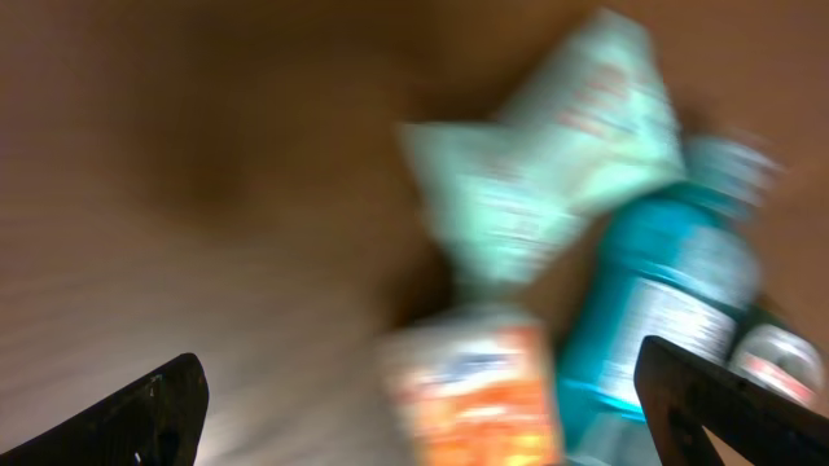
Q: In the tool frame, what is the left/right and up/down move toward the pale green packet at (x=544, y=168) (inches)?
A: Shift it 2.2 inches to the right and 0.9 inches up.
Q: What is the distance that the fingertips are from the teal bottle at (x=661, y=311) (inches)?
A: Something like 6.1 inches.
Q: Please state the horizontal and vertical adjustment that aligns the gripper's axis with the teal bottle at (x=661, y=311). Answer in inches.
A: The alignment correction needed for the teal bottle at (x=661, y=311) in the end effector's frame is 4.6 inches to the right and 1.7 inches down.
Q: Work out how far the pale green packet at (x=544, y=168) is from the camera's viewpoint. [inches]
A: Somewhere near 6.9 inches.
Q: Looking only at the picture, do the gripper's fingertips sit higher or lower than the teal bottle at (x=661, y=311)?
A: In the picture, the gripper's fingertips appear lower than the teal bottle at (x=661, y=311).
